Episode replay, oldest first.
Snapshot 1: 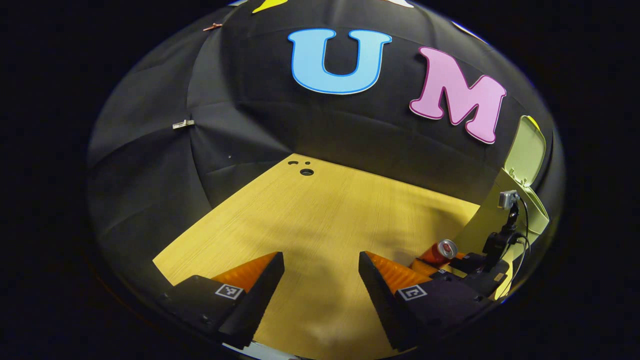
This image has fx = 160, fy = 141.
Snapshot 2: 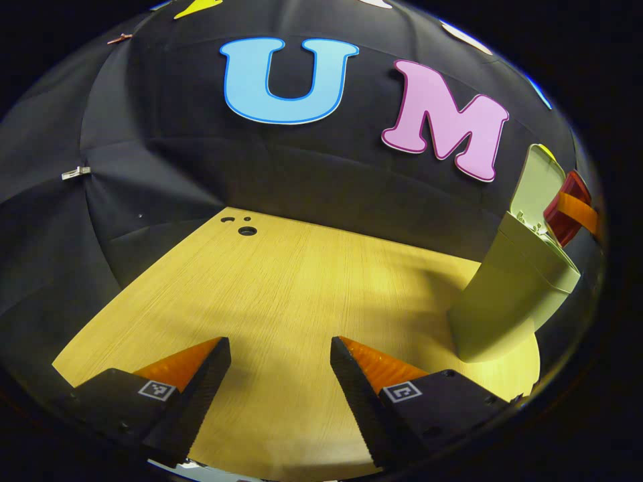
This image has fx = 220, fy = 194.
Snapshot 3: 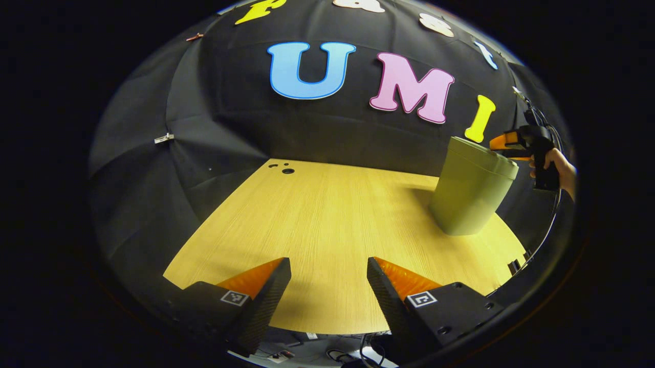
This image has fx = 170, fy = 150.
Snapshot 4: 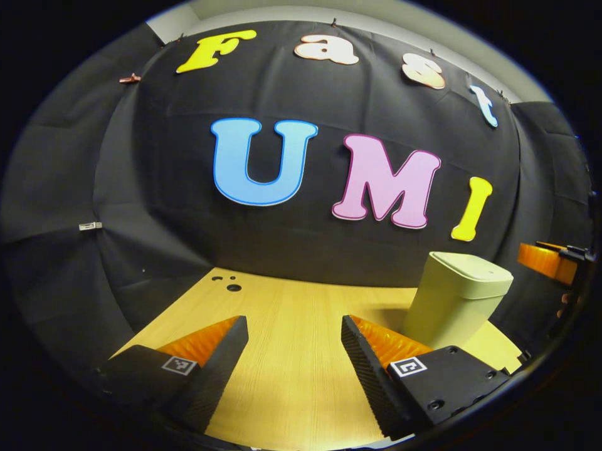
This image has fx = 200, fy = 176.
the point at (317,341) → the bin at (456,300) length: 0.359 m
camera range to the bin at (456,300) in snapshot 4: 0.278 m
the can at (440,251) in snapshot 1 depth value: 0.208 m
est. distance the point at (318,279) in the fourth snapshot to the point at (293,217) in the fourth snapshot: 0.303 m
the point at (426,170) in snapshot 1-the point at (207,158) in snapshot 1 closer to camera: the point at (426,170) in snapshot 1
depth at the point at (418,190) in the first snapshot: 0.597 m
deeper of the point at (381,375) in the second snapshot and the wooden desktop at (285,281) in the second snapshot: the wooden desktop at (285,281) in the second snapshot
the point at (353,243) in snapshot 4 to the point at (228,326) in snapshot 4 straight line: 0.605 m
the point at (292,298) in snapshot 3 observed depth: 0.224 m
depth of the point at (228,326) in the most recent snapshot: 0.126 m
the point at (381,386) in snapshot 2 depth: 0.084 m
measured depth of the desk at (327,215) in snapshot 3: 0.455 m
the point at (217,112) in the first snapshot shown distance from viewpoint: 0.534 m
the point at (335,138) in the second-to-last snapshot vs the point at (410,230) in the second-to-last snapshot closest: the point at (410,230) in the second-to-last snapshot
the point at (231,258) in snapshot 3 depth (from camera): 0.276 m
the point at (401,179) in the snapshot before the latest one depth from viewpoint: 0.725 m
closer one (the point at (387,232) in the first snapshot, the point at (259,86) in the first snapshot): the point at (387,232) in the first snapshot
